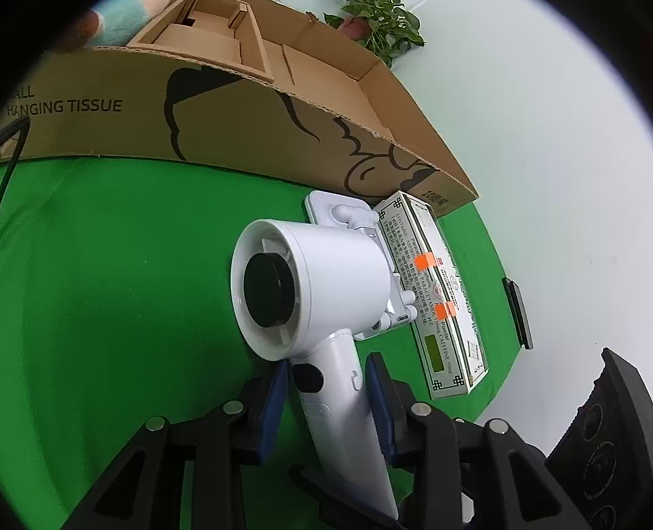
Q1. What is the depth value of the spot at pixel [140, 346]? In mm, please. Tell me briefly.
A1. The camera is 85 mm from the spot at pixel [140, 346].

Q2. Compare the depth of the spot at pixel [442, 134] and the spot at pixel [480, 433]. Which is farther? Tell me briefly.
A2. It would be the spot at pixel [442, 134].

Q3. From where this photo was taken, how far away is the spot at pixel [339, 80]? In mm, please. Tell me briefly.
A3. Estimated at 357 mm.

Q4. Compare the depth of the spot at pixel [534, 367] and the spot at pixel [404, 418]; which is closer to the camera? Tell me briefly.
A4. Closer: the spot at pixel [404, 418]

